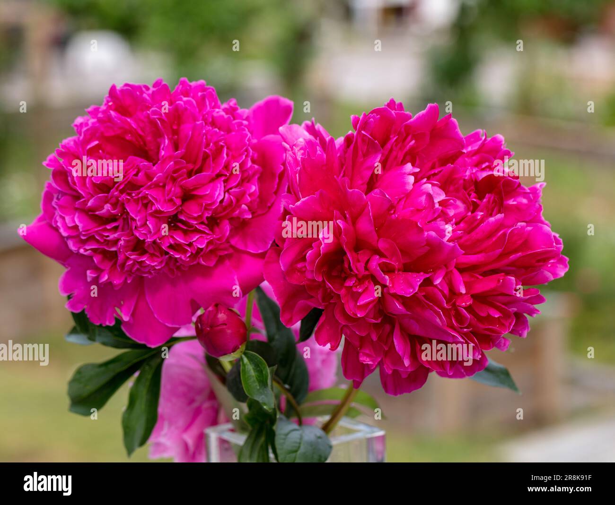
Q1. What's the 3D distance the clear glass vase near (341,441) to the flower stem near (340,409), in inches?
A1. around 0.9 inches

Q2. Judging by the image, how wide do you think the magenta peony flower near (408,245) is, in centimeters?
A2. around 15.0 centimeters

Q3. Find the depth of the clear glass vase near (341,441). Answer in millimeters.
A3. around 679 millimeters

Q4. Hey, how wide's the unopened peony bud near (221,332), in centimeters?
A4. around 2.8 centimeters

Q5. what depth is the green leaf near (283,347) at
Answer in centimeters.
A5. around 66.6 centimeters

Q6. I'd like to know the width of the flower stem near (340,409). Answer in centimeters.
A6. around 0.6 centimeters

